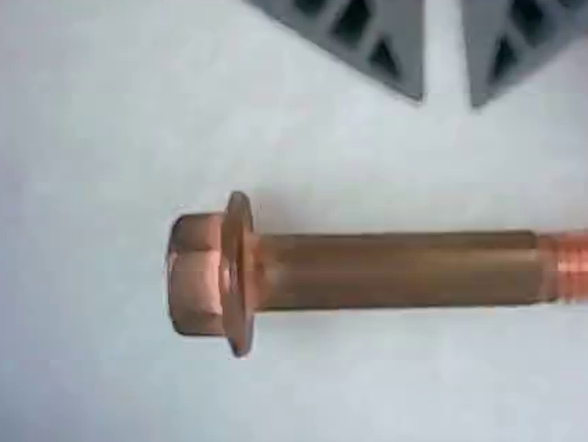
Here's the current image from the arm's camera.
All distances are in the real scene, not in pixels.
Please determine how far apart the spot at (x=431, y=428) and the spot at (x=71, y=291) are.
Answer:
around 112 millimetres
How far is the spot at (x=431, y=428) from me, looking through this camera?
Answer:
around 179 millimetres
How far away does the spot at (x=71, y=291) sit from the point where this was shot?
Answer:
around 187 millimetres
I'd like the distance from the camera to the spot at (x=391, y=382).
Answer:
around 183 millimetres
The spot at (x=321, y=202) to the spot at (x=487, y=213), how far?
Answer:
around 51 millimetres
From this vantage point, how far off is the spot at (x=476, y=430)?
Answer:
around 179 millimetres
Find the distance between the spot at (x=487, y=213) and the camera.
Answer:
around 200 millimetres
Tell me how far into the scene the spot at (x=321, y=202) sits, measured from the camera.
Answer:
around 199 millimetres
